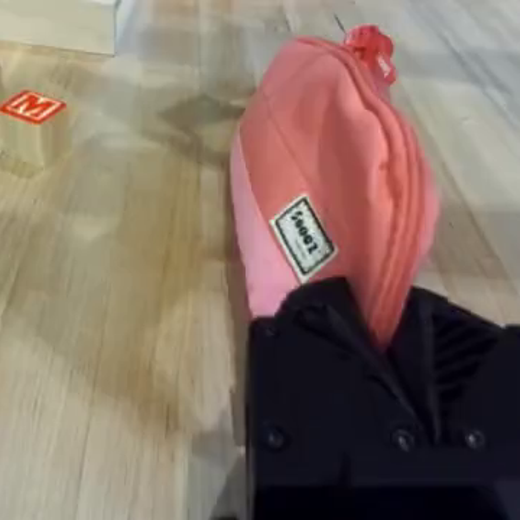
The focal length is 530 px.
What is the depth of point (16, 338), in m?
0.232
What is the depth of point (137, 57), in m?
0.440
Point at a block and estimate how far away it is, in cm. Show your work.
Position in the image: (32, 113)
Opposite edges: (32, 92), (37, 165)
Size in pixels = √((37 − 32)² + (165 − 92)²) = 73 px
Real size ≈ 4.5 cm
Distance from the camera = focal length × real size / size in pixels = 530 × 4.5 / 73 = 32.7 cm
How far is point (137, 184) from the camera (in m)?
0.321
